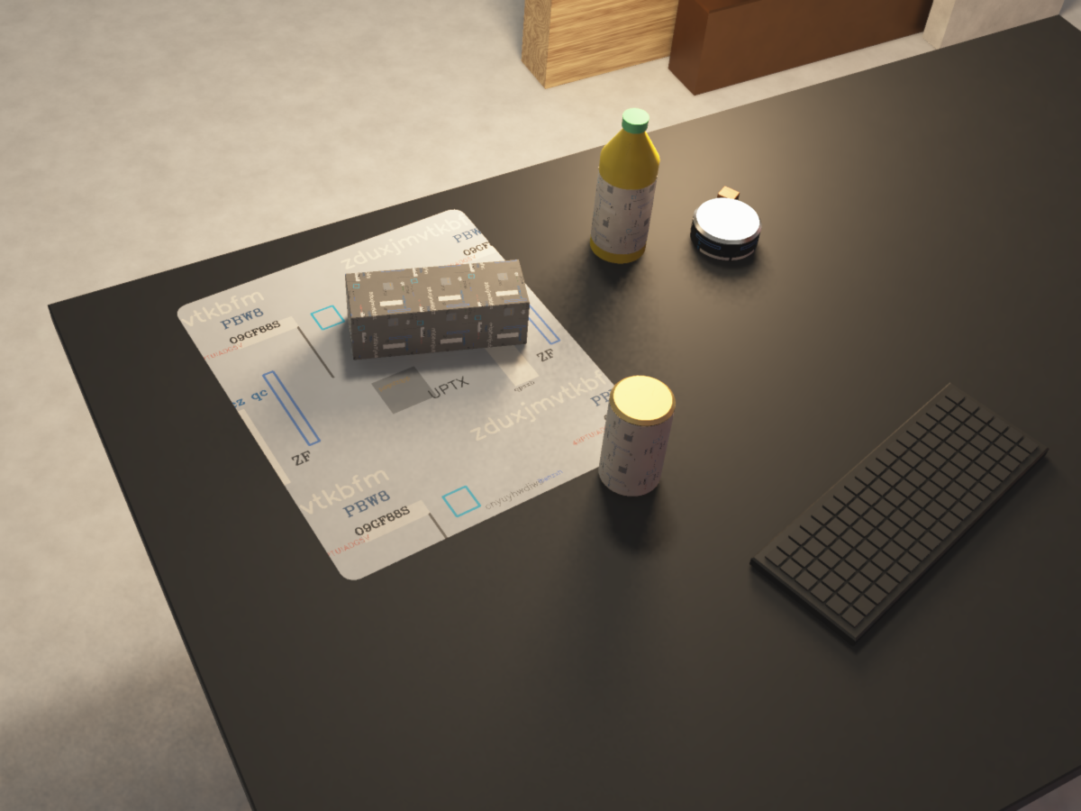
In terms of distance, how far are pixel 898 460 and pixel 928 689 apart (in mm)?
270

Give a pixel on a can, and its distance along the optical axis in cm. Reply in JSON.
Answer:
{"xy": [725, 229], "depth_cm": 163.2}

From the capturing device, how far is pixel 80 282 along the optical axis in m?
2.40

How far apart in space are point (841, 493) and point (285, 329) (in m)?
0.64

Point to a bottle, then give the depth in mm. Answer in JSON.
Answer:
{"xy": [625, 191], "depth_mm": 1547}

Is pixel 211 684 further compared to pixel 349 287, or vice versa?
pixel 349 287

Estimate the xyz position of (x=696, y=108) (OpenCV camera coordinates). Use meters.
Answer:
(0.334, -0.634, 2.857)

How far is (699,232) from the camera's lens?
5.357 ft

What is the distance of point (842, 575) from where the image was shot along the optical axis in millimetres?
1326

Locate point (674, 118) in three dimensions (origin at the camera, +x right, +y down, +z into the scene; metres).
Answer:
(0.283, -0.607, 2.829)

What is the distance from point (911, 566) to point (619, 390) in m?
0.34

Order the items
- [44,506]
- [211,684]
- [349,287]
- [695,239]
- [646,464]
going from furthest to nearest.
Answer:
[44,506] > [695,239] > [349,287] > [646,464] > [211,684]

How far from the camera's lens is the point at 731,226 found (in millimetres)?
1636

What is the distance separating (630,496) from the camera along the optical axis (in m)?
1.39

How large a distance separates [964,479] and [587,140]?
1524 millimetres

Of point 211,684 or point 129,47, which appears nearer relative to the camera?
point 211,684

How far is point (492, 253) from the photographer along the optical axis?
64.09 inches

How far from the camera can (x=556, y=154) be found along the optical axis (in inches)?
107.23

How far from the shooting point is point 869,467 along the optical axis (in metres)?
1.42
